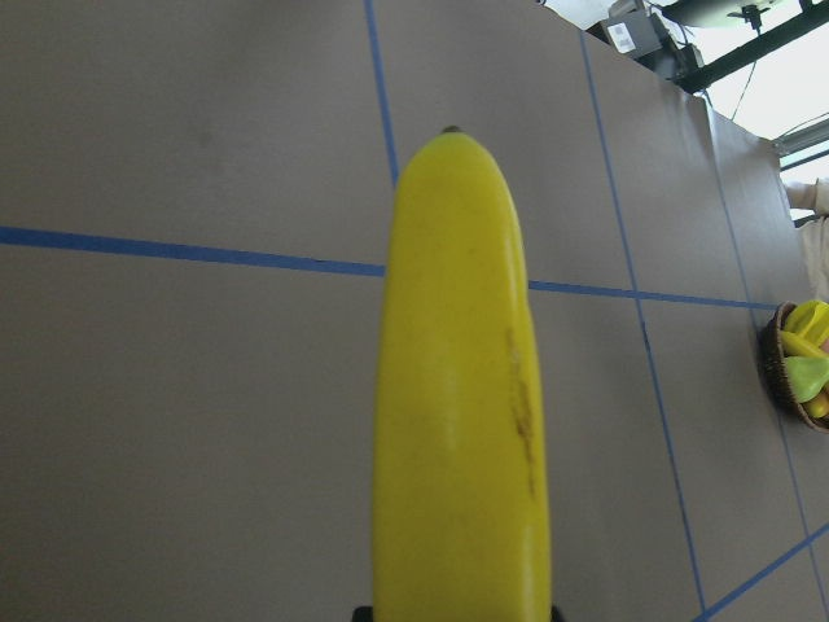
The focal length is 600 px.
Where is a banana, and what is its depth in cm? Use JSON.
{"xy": [459, 512], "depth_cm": 11.5}
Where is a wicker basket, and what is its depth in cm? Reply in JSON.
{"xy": [772, 355], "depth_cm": 93.0}
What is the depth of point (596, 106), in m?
0.773
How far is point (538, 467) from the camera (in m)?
0.125
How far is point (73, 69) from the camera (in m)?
0.365
